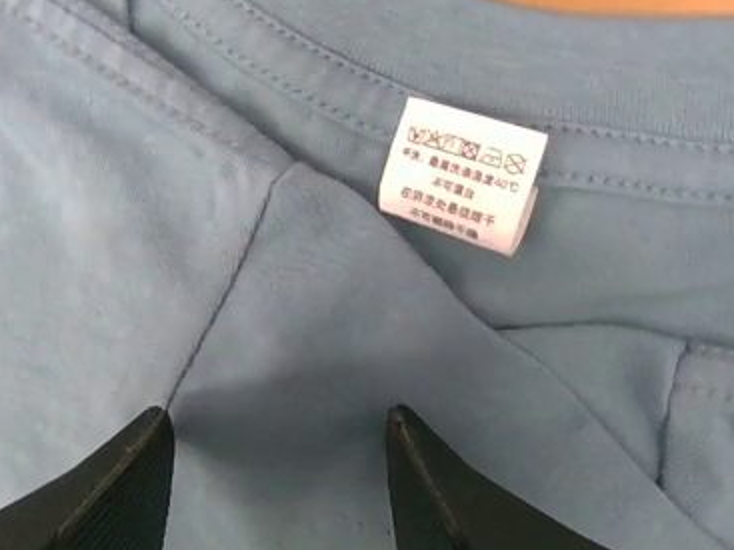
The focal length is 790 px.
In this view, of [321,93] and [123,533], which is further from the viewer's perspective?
[321,93]

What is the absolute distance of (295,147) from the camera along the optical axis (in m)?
0.147

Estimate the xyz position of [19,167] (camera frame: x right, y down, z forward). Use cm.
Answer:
(-7.1, -2.2, 15.7)

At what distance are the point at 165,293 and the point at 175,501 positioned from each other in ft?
0.144

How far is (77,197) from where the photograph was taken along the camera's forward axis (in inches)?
6.06

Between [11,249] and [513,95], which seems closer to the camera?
[513,95]

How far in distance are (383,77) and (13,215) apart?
8.1 cm

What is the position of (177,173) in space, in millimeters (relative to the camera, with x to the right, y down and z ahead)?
(-36, -19, 147)

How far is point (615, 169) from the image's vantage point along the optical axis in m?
0.133

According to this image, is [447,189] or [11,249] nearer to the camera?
[447,189]

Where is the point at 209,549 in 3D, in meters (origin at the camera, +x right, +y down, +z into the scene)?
(-0.033, 0.057, 0.159)

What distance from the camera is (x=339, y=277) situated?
0.141 meters

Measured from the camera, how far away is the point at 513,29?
13.5 centimetres

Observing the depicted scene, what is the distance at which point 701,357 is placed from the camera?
5.31 inches

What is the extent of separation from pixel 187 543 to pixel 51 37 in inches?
4.16

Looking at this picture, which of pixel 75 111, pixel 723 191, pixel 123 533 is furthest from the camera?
pixel 75 111

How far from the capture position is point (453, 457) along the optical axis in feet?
0.380

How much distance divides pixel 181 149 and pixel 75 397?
59mm

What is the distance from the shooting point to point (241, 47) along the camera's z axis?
0.147 meters

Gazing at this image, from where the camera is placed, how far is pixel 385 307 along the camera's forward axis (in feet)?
0.466

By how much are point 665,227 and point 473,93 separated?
39mm

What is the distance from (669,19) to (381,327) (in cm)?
6.8

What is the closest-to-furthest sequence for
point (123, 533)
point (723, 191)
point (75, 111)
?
1. point (123, 533)
2. point (723, 191)
3. point (75, 111)
